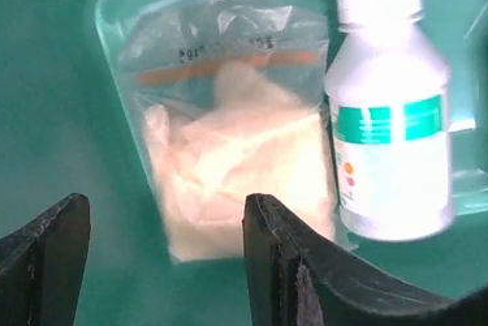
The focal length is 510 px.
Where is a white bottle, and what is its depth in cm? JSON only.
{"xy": [388, 78], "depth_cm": 17.8}
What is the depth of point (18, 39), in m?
0.175
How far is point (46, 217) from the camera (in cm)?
12.0
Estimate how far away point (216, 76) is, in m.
0.218
